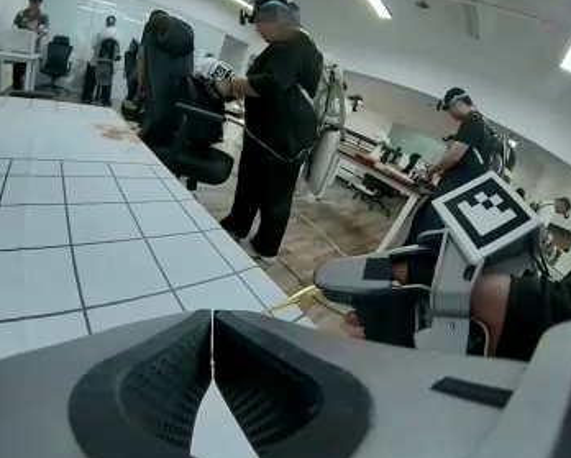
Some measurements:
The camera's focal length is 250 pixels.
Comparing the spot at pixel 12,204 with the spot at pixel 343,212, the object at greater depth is the spot at pixel 343,212.
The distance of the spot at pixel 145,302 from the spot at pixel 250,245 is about 147 cm.
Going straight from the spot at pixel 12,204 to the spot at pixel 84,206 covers 7 cm.
